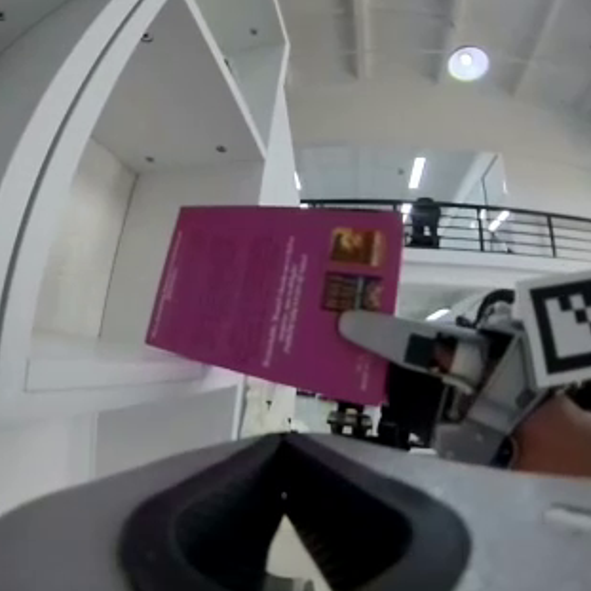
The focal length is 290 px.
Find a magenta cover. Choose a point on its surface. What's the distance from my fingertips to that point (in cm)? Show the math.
Where the fingertips would meet: at (287, 425), depth ≈ 11.0 cm
Magenta cover: at (257, 284), depth ≈ 23.6 cm
Ahead = object depth - fingertip depth = 23.6 - 11.0 = 12.6 cm
Right of the fingertips ≈ -1.7 cm
Down from the fingertips ≈ -6.2 cm
Straight-line distance = √(ahead² + right² + down²) = √(12.6² + (-1.7)² + (-6.2)²) = 14.1 cm
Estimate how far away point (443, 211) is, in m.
3.66
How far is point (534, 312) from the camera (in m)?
0.13
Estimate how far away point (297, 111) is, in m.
3.74
